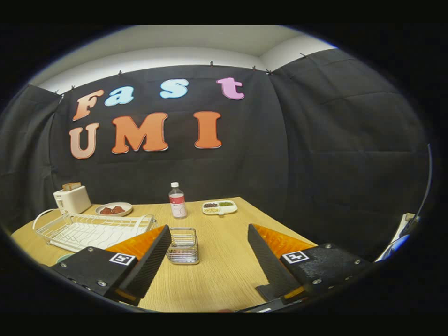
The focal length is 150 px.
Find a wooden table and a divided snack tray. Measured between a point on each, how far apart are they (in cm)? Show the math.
Wooden table: pixel (224, 277), depth ≈ 26.1 cm
Divided snack tray: pixel (219, 207), depth ≈ 67.6 cm
Gap across the image ≈ 9.2 cm
Depth gap = 67.6 − 26.1 = 41.5 cm
Straight-line distance = √(gap across the image² + depth gap²) = √(9.2² + 41.5²) = 42.5 cm
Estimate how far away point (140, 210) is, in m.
0.69
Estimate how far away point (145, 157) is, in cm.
81.9
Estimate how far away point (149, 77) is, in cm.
78.2
